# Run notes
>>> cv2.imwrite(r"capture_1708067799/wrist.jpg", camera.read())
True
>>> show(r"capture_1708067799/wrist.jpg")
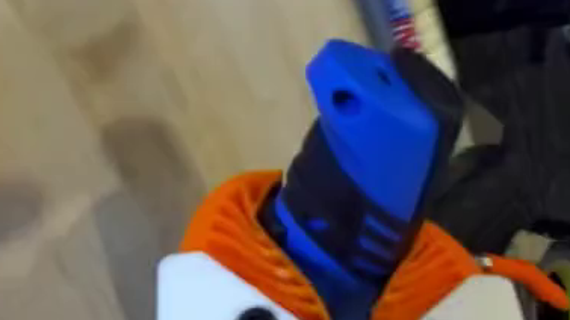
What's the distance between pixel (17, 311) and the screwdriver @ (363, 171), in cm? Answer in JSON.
{"answer_cm": 18.1}
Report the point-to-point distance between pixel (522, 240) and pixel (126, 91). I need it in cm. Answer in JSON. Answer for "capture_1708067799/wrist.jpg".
{"answer_cm": 32.1}
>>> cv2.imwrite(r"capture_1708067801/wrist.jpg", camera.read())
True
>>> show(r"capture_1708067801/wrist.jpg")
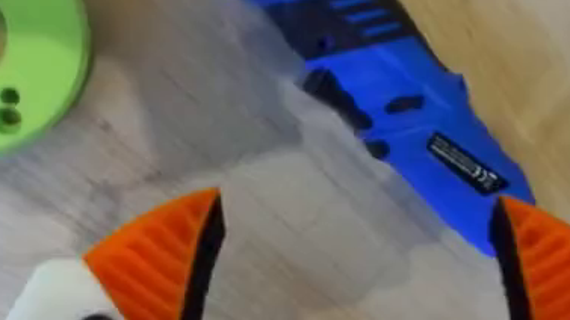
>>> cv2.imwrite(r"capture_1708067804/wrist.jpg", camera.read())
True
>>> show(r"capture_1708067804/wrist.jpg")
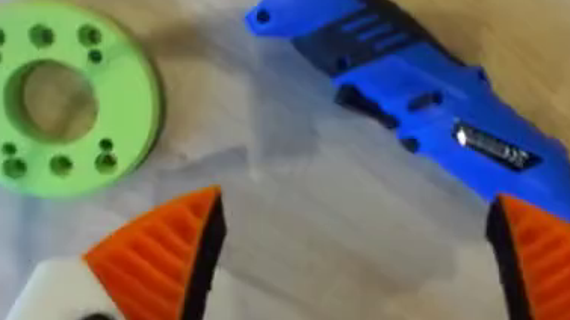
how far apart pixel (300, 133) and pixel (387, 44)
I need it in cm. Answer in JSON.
{"answer_cm": 6.9}
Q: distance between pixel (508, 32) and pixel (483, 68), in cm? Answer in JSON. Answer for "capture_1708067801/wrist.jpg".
{"answer_cm": 2.4}
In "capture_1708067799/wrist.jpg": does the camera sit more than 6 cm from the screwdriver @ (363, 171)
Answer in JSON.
{"answer": true}
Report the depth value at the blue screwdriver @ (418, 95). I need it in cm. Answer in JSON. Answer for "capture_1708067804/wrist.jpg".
{"answer_cm": 25.9}
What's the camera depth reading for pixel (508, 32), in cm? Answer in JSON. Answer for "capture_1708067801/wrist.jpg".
{"answer_cm": 28.4}
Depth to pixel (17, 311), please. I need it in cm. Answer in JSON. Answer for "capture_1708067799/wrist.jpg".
{"answer_cm": 24.5}
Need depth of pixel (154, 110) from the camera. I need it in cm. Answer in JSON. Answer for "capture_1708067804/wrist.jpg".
{"answer_cm": 26.7}
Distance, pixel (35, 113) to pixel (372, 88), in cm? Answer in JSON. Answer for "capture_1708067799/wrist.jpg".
{"answer_cm": 17.8}
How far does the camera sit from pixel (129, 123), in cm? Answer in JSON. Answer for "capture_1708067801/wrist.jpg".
{"answer_cm": 24.2}
